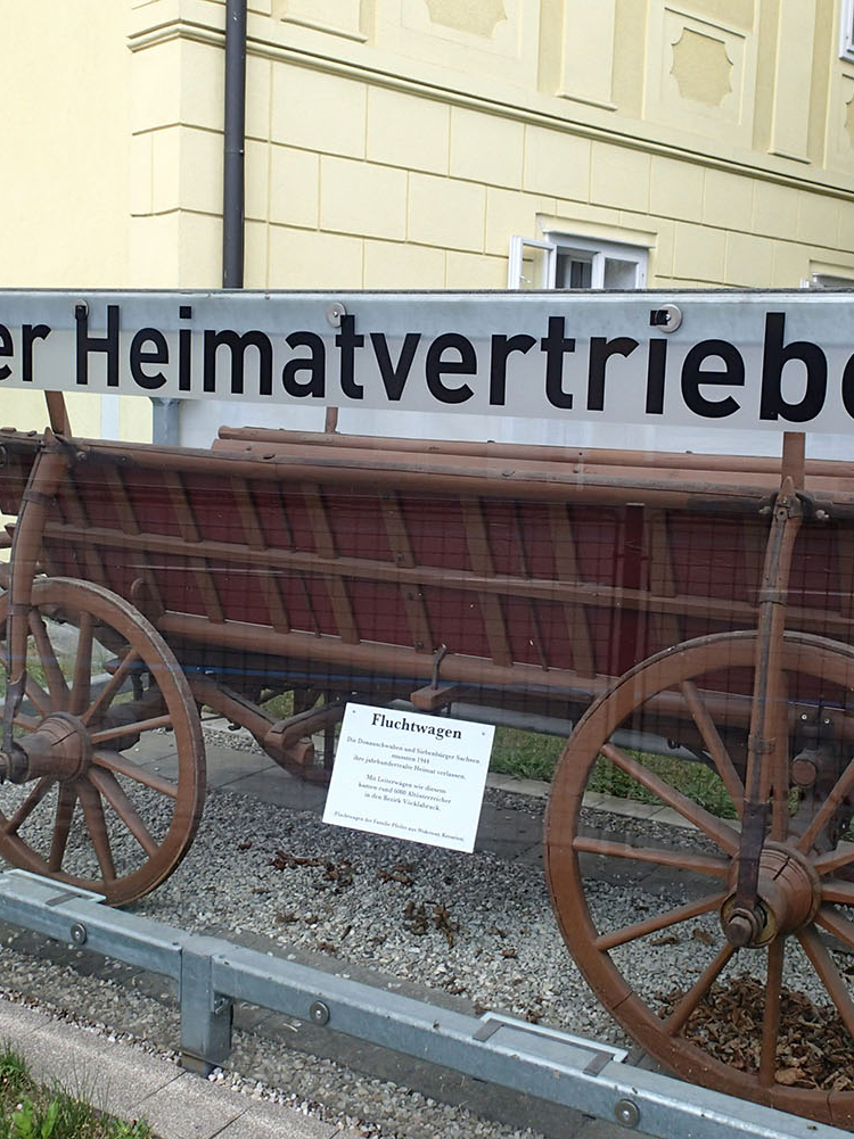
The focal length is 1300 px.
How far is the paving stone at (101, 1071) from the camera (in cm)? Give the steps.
Endpoints: (1, 1033), (159, 1091)
Real size: about 41.3 cm
Size in the image = sqrt((159 - 1)^2 + (1091 - 1033)^2) = 168 px
Depth = focal length * real size / size in the image = 1300 * 41.3 / 168 = 319.6 cm
